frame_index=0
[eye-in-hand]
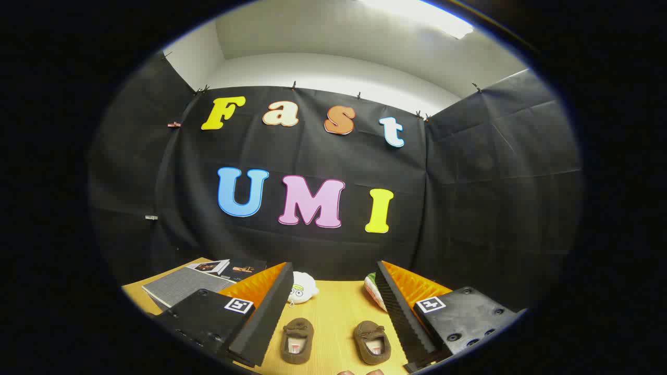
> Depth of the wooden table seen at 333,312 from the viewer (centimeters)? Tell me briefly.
About 48.9 cm from the camera.
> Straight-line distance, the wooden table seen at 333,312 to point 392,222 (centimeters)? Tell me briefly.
Roughly 72.9 cm.
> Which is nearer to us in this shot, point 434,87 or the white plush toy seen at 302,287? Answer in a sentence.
I'd say the white plush toy seen at 302,287.
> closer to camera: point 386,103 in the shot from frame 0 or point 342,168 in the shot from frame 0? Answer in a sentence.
Point 342,168 in the shot from frame 0 is closer to the camera.
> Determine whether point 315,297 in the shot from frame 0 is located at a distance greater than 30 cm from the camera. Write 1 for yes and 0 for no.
1
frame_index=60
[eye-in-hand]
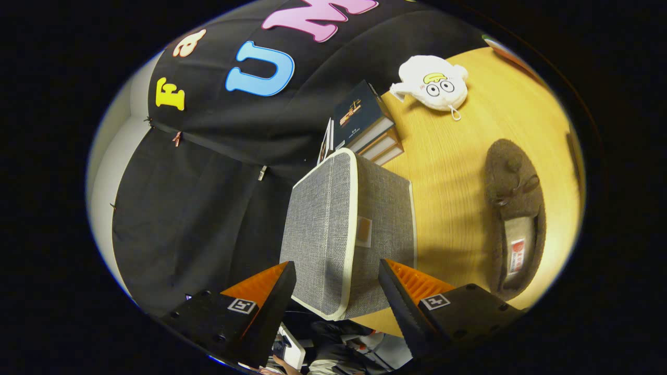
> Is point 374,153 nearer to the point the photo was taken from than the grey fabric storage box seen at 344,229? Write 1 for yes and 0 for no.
0
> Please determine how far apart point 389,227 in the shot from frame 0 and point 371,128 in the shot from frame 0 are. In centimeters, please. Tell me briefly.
About 76.8 cm, straight-line.
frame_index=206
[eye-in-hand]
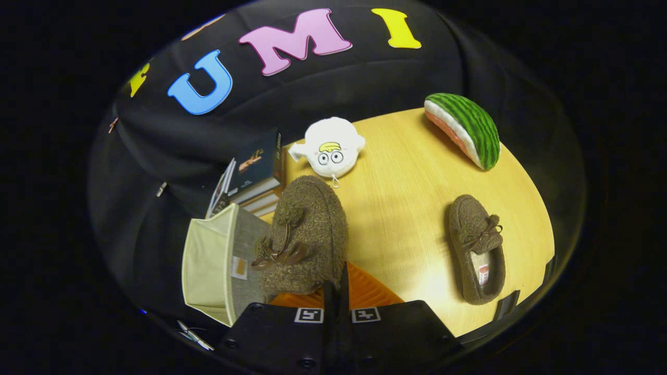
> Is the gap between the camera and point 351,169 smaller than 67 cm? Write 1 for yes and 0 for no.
1
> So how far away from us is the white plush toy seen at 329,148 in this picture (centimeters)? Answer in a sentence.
I'd say 40.1 cm.
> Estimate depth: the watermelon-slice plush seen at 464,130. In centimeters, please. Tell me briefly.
Around 27.9 cm.
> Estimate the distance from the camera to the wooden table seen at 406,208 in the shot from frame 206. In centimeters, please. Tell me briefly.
Maybe 34.5 cm.
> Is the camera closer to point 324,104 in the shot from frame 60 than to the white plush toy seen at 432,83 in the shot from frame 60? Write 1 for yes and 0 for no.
0
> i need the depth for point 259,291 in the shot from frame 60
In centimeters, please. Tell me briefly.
Estimated at 8.5 cm.
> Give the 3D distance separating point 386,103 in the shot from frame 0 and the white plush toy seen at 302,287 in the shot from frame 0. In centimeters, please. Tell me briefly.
roughly 158.7 cm
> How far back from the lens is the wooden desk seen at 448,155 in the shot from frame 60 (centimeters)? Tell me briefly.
About 28.4 cm from the camera.
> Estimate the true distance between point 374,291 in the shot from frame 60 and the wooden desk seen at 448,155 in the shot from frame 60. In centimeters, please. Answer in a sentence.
I get 30.7 cm.
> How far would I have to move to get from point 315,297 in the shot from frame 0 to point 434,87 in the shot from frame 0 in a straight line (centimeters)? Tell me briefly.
Somewhere around 288.9 cm.
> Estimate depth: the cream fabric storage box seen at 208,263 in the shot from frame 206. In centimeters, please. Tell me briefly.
Approximately 31.4 cm.
